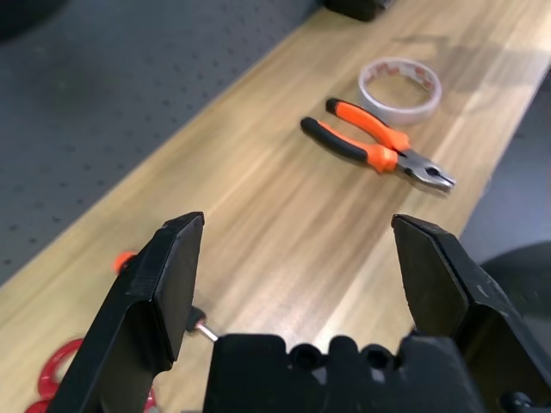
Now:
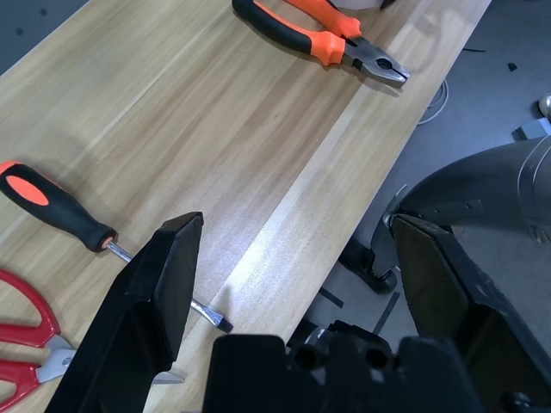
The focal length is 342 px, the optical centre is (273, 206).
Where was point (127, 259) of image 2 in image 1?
[214, 338]
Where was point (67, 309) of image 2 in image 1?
[161, 383]
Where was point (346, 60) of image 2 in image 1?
[398, 169]
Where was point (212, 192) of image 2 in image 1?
[286, 281]
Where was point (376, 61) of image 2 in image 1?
[425, 169]
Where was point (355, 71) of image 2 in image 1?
[407, 177]
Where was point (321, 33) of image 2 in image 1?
[375, 147]
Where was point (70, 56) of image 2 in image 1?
[172, 166]
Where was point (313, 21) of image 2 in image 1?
[368, 135]
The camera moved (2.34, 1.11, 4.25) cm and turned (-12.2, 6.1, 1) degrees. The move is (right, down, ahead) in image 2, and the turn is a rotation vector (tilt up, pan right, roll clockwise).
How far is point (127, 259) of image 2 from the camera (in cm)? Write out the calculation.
Match in image 1: (214, 338)
Lens distortion: small
With the camera's turn undone = (214, 338) rotated by (12.2, -6.1, -1) degrees = (182, 263)
Disparity in x = 182 − 127 = 55 px
Pixels from centre = 182 − 273 = -91 px
Depth = (focal length × move right − pixels from centre × move ahead) / disparity = (342 × 2.34 − (-91) × 4.25) / 55 = (800.28 − (-386.75)) / 55 = 1187.03 / 55 = 21.6 cm
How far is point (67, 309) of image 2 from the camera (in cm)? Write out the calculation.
Match in image 1: (161, 383)
Lens distortion: small
With the camera's turn undone = (161, 383) rotated by (12.2, -6.1, -1) degrees = (133, 306)
Disparity in x = 133 − 67 = 66 px
Pixels from centre = 133 − 273 = -140 px
Depth = (focal length × move right − pixels from centre × move ahead) / disparity = (342 × 2.34 − (-140) × 4.25) / 66 = (800.28 − (-595)) / 66 = 1395.28 / 66 = 21.1 cm
